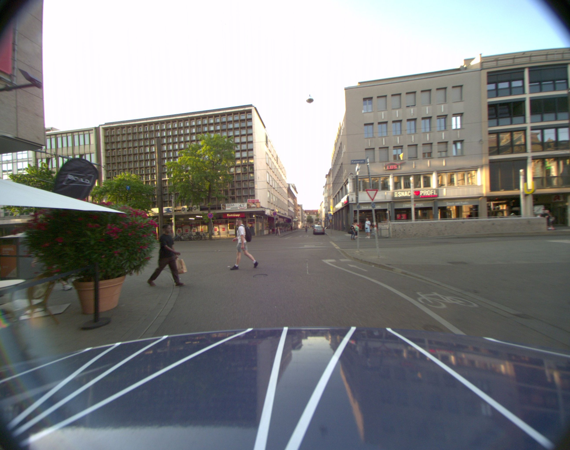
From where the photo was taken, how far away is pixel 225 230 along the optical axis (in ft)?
93.9

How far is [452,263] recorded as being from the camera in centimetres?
704

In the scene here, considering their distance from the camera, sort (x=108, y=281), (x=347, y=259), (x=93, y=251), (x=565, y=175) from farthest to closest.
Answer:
(x=565, y=175), (x=347, y=259), (x=108, y=281), (x=93, y=251)

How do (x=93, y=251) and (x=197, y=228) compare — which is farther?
(x=197, y=228)

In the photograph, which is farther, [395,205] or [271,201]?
[271,201]

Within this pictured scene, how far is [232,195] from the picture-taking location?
32938 mm

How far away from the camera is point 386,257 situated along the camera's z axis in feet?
27.9

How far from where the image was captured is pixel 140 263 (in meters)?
3.92

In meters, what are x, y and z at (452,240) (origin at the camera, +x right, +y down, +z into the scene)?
(12.84, 1.02, 15.45)

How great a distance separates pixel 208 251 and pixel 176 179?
477 inches

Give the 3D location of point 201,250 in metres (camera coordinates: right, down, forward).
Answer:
(-6.44, 1.80, 15.31)

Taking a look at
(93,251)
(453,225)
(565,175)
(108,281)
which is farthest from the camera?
(565,175)

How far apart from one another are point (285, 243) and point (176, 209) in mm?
19014

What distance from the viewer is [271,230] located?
35.5m

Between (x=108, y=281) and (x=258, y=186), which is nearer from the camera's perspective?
(x=108, y=281)

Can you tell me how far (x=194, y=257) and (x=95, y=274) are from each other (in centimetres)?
858

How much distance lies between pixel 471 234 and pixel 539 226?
565 centimetres

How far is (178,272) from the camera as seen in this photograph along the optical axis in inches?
217

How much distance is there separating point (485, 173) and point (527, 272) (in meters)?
25.1

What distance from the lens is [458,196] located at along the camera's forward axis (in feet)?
77.6

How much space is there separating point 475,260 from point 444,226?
1216cm

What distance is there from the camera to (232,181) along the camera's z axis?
23321 millimetres

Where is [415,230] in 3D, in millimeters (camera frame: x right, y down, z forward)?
(11416, 253, 17691)
